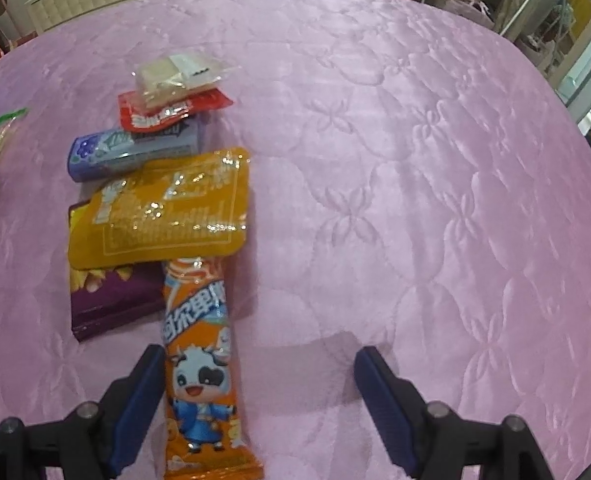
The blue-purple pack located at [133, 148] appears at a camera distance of 133 millimeters.
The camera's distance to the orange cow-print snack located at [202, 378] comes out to 92 millimeters.
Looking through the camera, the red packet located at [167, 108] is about 135 millimeters away.
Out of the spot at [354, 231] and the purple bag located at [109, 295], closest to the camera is the purple bag located at [109, 295].
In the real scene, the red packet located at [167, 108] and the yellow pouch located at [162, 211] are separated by 59 millimeters, point to point.
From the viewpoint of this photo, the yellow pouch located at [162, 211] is 121 millimeters away.
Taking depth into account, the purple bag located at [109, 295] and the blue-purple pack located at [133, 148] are 76 millimeters apart.
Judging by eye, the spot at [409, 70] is 217 millimeters from the camera.
